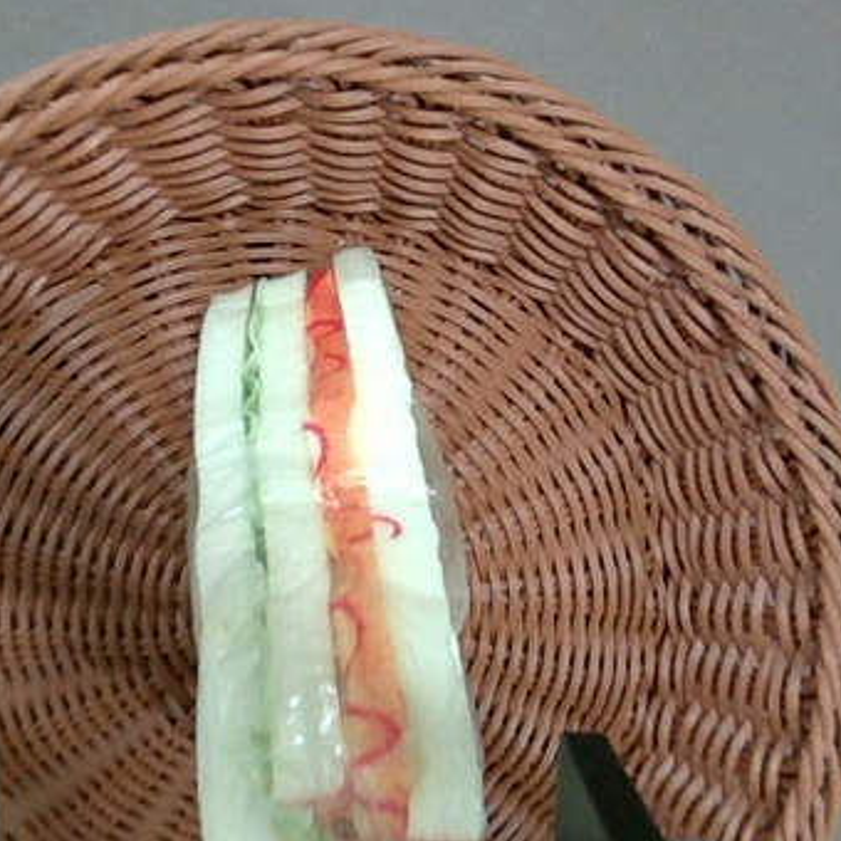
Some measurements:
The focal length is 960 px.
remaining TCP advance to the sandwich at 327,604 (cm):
2.2
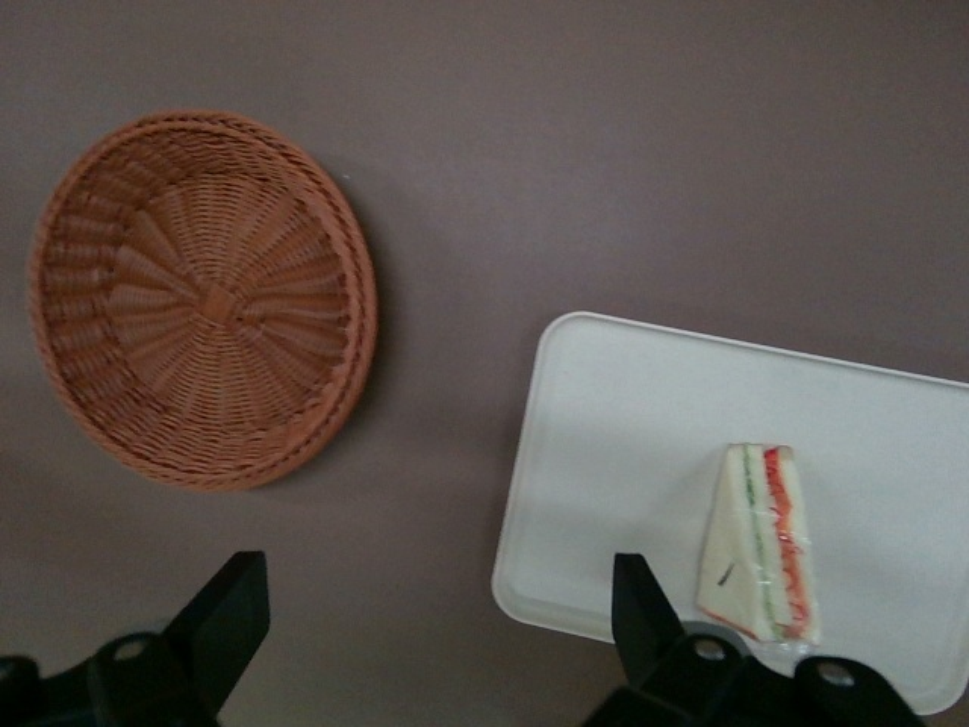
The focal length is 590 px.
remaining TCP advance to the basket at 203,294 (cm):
34.5
